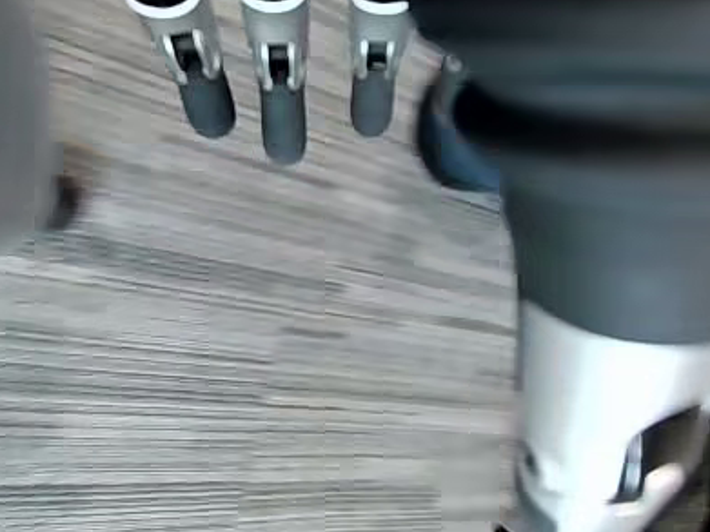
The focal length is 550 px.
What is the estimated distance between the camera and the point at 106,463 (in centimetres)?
56.1

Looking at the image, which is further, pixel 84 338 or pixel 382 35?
pixel 84 338

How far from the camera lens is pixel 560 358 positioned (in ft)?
0.280

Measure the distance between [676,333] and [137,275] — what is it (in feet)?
1.775

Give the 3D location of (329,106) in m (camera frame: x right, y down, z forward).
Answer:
(-0.029, -0.188, 0.633)

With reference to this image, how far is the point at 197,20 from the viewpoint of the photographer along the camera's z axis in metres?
0.126

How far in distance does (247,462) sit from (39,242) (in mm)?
336

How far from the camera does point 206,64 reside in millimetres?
143

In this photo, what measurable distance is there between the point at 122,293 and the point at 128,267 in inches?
1.03

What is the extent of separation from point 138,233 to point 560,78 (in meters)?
0.542

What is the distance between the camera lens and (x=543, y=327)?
77 mm

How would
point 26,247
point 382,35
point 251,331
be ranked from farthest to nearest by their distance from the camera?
point 251,331
point 26,247
point 382,35

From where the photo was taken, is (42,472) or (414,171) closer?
(42,472)

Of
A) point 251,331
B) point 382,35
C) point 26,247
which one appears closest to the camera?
point 382,35

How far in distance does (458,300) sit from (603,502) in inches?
26.11

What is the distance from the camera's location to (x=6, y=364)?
498mm

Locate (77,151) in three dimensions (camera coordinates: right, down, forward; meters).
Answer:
(-0.259, -0.107, 0.500)

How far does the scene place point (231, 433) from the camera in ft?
2.068

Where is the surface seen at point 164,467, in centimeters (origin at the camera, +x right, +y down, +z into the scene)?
(-20.6, 21.7, 59.4)

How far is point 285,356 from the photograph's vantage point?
65.1cm

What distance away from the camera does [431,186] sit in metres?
0.725

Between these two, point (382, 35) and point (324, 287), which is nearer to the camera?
point (382, 35)

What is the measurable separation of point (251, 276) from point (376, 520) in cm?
38.9
